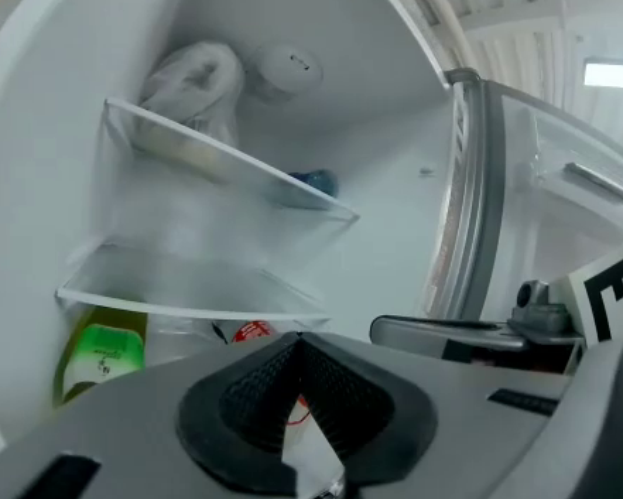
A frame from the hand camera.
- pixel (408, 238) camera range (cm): 32
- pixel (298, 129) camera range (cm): 49
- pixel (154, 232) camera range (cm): 40
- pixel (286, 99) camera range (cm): 38
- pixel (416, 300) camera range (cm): 30
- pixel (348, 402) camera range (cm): 8
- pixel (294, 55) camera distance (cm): 27
